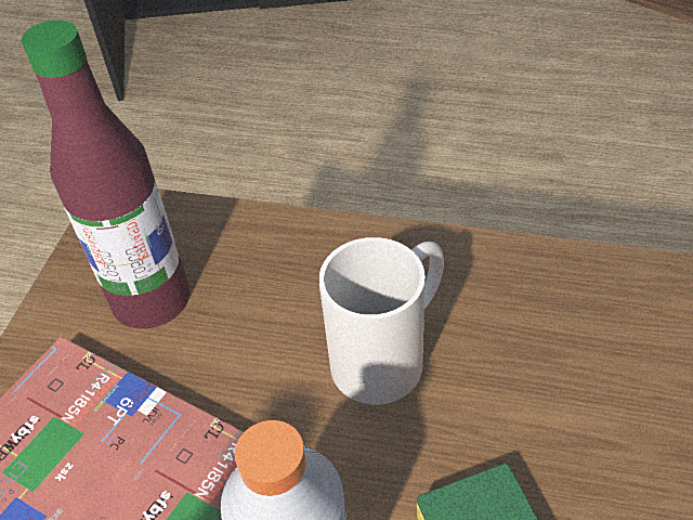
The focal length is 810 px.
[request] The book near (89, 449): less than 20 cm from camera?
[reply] no
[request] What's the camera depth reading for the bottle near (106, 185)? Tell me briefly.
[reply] Roughly 50 cm.
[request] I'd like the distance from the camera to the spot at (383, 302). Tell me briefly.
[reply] Roughly 57 cm from the viewpoint.
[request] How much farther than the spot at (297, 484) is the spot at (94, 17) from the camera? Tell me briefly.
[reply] It's 140 cm deeper.
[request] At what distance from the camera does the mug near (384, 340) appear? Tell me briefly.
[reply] It's roughly 50 cm from the lens.
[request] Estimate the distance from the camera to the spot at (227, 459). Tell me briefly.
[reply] The spot at (227, 459) sits about 51 cm away.
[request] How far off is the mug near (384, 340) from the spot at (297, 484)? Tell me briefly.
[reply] 15 cm
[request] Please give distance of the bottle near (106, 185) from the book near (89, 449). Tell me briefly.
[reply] 17 cm
